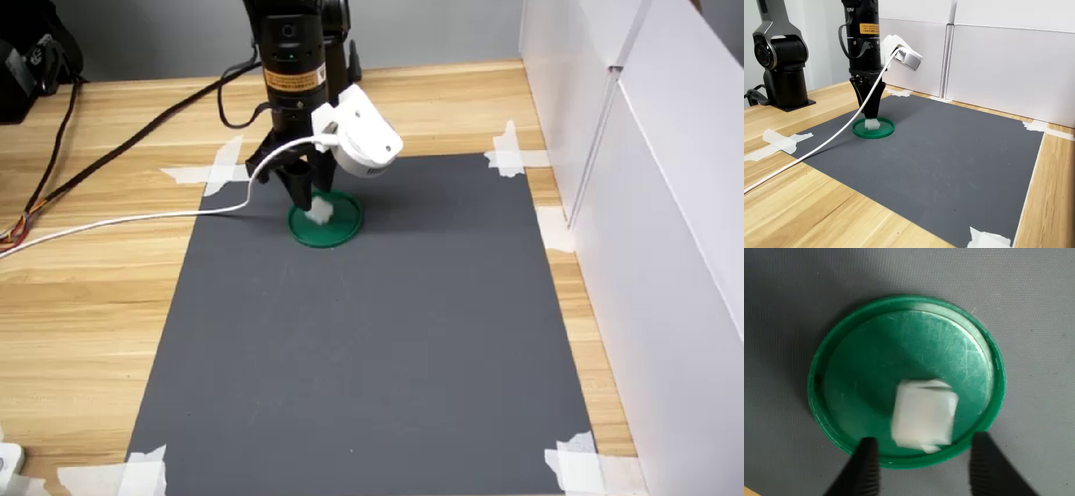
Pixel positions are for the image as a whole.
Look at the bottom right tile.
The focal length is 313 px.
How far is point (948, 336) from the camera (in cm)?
13.3
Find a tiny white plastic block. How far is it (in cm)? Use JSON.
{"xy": [923, 413], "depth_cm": 14.4}
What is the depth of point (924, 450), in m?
0.156
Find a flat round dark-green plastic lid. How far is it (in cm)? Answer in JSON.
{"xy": [847, 336], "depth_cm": 12.9}
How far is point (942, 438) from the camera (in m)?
0.153
